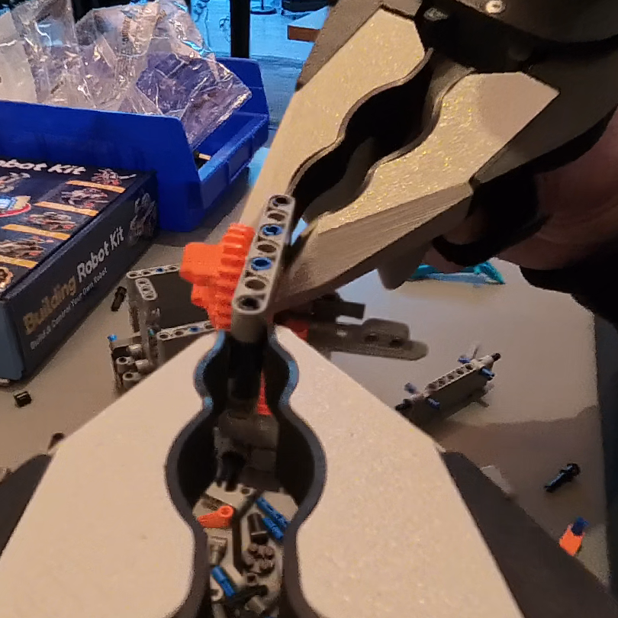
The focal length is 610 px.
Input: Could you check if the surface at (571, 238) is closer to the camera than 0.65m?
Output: Yes.
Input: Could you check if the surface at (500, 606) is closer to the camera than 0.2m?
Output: Yes.
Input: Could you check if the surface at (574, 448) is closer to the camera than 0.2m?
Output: No.
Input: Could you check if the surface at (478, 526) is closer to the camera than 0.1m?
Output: Yes.
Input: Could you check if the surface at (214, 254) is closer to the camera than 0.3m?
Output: Yes.
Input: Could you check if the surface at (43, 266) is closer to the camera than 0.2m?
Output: No.
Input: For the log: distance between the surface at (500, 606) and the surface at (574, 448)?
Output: It comes to 0.321m.
